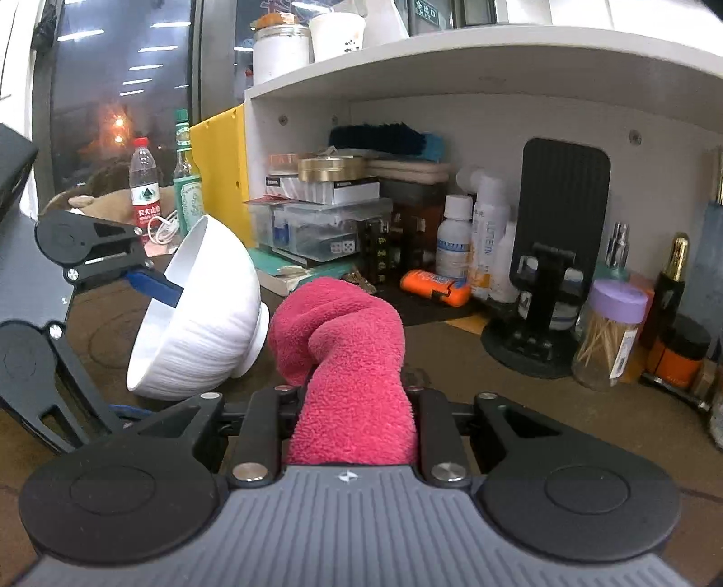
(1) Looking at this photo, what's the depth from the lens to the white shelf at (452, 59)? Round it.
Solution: The camera is 8in from the white shelf at (452, 59).
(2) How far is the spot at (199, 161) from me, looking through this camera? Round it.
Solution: Approximately 20in.
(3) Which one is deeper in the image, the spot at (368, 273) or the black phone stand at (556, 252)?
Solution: Probably the spot at (368, 273).
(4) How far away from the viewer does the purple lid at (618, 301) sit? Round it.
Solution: Roughly 7in.
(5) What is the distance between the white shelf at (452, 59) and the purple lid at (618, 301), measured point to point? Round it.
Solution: Around 8in.
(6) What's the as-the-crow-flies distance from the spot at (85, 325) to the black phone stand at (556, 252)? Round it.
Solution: It comes to 18in.
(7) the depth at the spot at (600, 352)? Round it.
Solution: Its depth is about 7in.
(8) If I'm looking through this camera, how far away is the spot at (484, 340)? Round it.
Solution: Depth: 10in.
